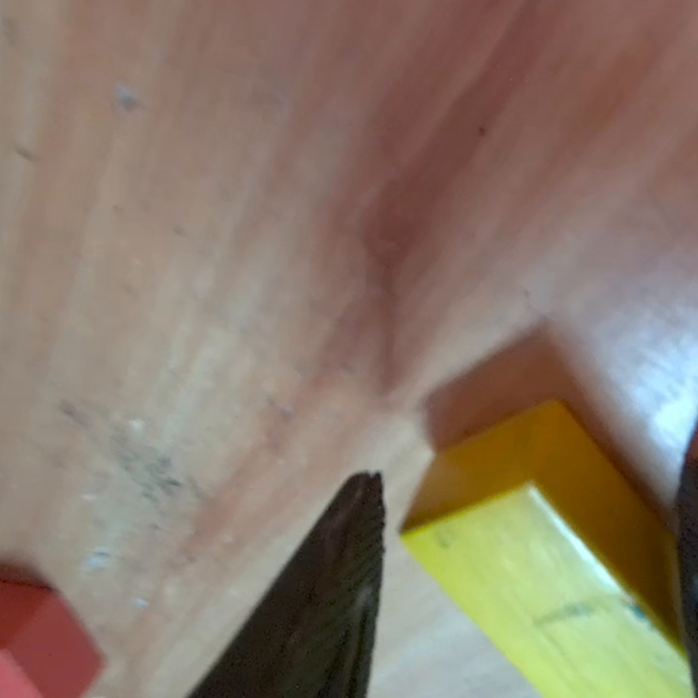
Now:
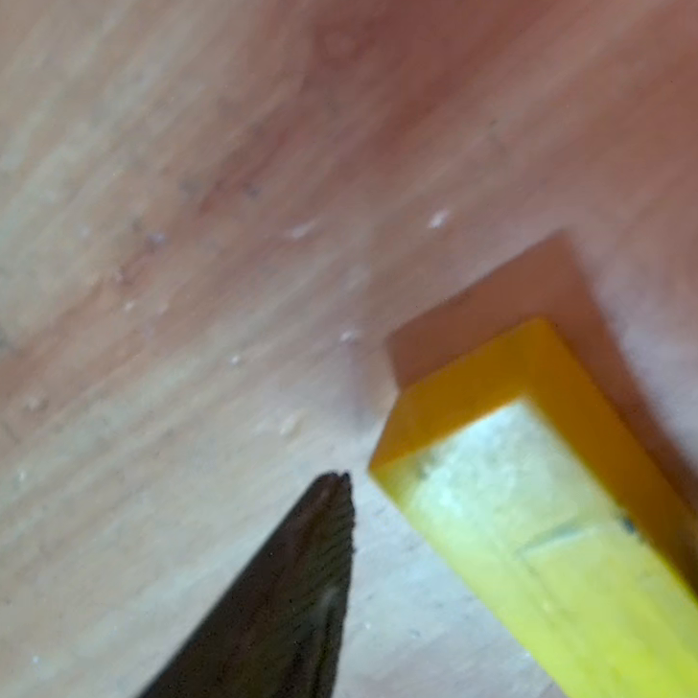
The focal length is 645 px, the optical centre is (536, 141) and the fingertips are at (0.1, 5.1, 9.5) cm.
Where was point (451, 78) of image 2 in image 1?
[482, 262]
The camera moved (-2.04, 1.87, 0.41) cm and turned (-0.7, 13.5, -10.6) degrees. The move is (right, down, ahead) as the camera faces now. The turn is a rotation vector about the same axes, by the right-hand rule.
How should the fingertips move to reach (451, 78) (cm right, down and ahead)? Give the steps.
In image 1: (482, 262)
Lens distortion: small, but non-square pixels can throw off triangulation
Depth by eye ~ 8.2 cm
Right of the camera = (x - centre x) * depth / focal length = (451 - 536) * 8.2 / 645 = -1.1 cm
Down from the camera = (y - centre y) * depth / focal length = (78 - 141) * 8.2 / 645 = -0.8 cm
Offset = (right, down, depth) - fingertips = (-1.1, -0.8, 8.2) - (0.1, 5.1, 9.5) = (-1.2, -5.9, -1.3) cm
If I closed now, would that point be between the fingertips? no
